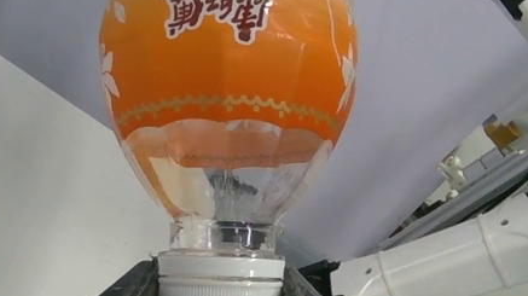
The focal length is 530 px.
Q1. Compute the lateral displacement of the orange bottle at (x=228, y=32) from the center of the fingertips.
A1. Close to 0.3 cm to the right.

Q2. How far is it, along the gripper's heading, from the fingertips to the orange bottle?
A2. That'd be 1.1 cm.

